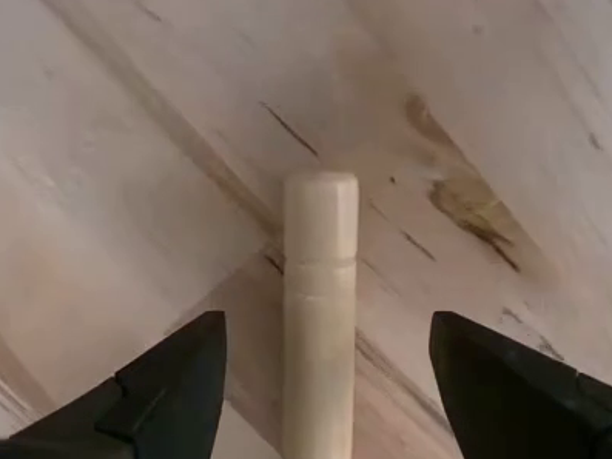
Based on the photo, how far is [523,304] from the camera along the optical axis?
0.130m

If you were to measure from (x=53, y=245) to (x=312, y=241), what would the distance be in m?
0.069

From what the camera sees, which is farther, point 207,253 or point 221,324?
point 207,253

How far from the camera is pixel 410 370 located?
0.440ft

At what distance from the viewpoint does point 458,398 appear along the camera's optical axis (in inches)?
3.65

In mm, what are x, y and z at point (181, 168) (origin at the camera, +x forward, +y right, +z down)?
(123, -31, -15)

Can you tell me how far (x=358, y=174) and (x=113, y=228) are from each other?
6.4 centimetres

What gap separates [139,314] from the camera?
0.131m

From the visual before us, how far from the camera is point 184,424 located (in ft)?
0.242

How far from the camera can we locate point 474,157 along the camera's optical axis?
122 millimetres

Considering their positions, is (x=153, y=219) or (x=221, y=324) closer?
(x=221, y=324)

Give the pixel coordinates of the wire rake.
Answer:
(321, 338)

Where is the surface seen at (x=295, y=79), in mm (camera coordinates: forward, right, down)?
(118, -3, -35)

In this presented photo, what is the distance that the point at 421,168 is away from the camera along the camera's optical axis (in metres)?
0.123

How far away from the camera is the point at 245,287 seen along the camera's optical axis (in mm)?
129

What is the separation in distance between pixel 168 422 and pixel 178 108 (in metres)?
0.078

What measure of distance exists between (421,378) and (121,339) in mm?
82
